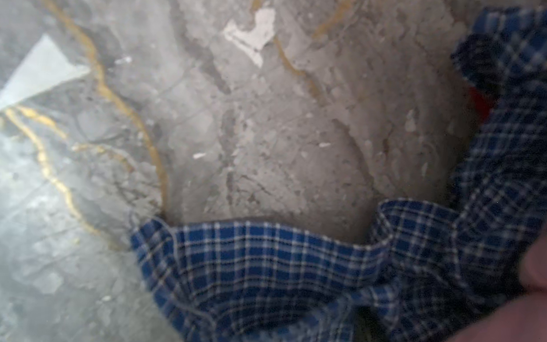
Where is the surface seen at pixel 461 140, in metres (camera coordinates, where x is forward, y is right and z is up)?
(0.109, 0.071, 0.011)

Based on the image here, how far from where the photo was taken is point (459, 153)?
0.363 feet

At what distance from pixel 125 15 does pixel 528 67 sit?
0.095 m

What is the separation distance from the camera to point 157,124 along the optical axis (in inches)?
3.00

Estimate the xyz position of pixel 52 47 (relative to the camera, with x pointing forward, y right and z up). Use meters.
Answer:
(0.065, -0.047, 0.025)

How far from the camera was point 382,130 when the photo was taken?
9.7cm

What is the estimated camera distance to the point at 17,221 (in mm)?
74

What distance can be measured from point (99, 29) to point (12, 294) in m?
0.066

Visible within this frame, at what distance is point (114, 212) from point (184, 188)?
1.8 cm

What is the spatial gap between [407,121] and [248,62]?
0.057 metres

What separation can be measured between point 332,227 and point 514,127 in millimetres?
62

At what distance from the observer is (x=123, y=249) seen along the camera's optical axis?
0.084 meters

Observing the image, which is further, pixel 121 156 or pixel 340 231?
pixel 340 231

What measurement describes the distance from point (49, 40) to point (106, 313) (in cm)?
6.8

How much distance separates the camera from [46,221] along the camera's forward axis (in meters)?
0.076

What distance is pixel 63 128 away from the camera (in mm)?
71

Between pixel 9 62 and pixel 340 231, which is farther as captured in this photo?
pixel 340 231

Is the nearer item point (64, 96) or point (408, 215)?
point (64, 96)

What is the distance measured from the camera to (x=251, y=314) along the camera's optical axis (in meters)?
0.095

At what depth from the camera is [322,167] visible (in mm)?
95

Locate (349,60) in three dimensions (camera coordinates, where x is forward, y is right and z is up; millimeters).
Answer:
(86, 23, 31)
